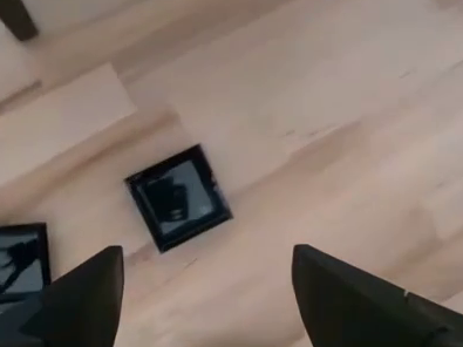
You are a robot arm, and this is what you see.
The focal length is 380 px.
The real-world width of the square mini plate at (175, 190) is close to 6 cm.
